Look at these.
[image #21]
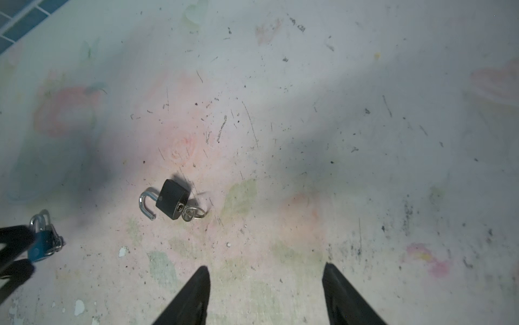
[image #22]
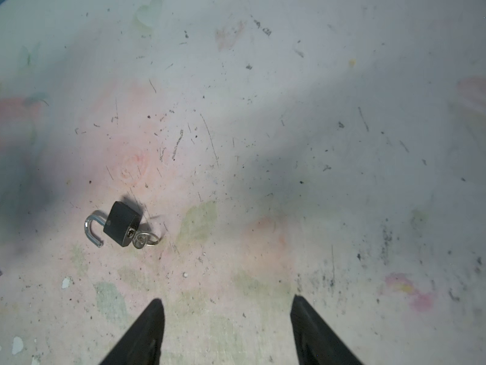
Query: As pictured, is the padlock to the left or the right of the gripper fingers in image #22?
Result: left
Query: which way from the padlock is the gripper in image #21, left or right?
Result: right
